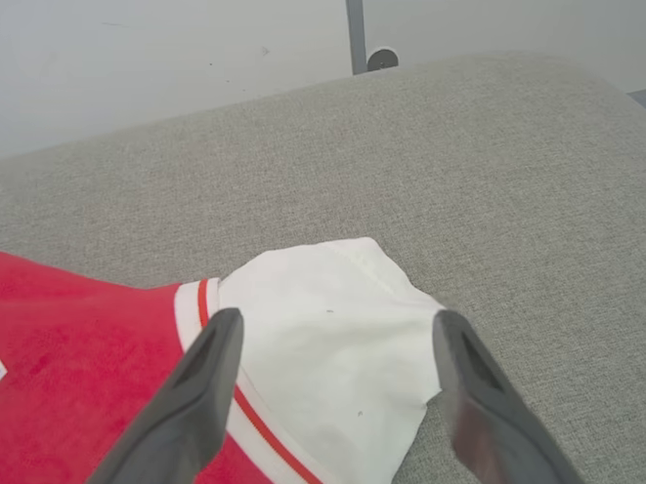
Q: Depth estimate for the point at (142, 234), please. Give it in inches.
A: Its depth is about 11.4 in.
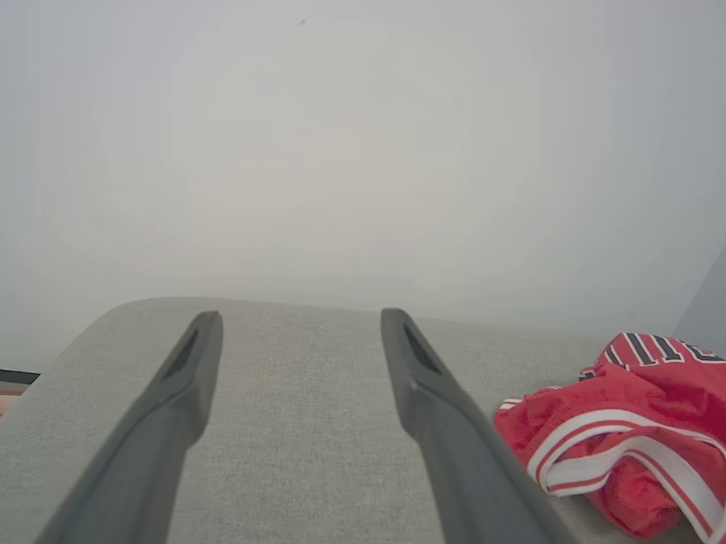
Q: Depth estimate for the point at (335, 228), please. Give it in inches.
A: Its depth is about 25.2 in.
